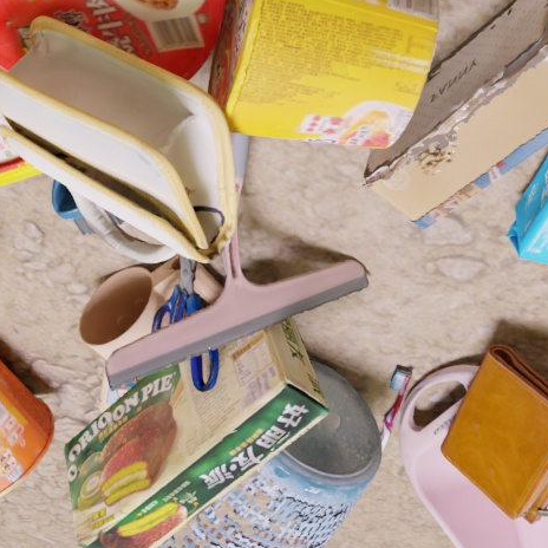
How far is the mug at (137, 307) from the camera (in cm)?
96.2
